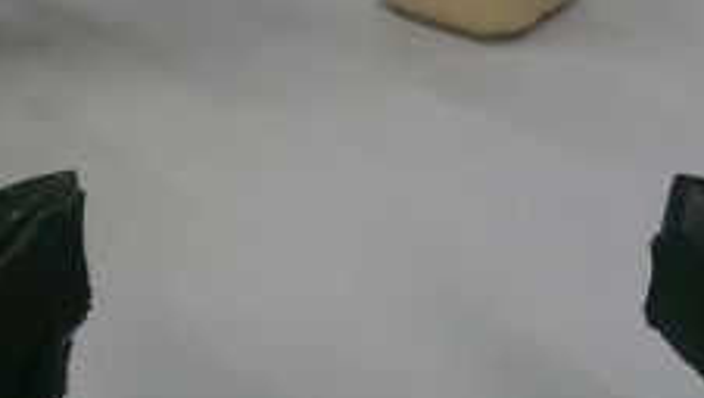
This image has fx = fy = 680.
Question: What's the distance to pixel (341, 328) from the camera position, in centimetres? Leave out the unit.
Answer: 19.0

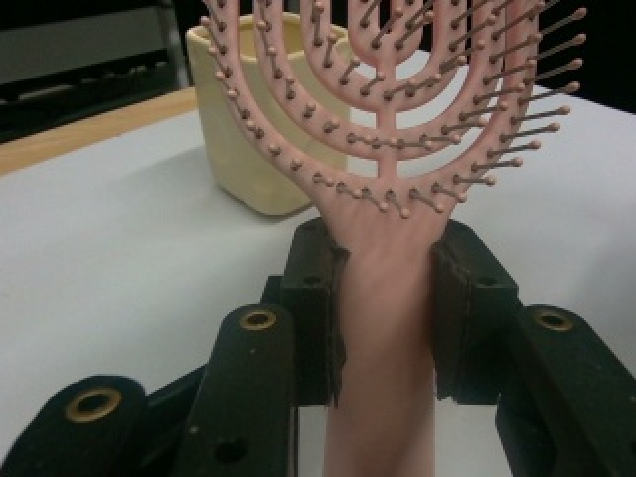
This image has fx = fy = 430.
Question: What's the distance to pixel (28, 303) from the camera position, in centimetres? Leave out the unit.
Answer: 24.8

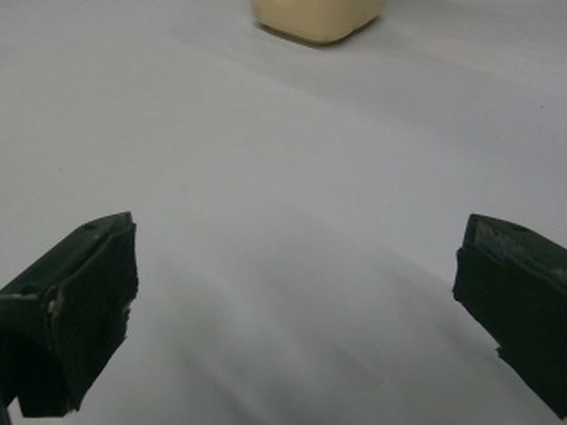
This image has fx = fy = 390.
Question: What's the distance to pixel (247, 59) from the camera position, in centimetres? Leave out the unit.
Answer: 26.2

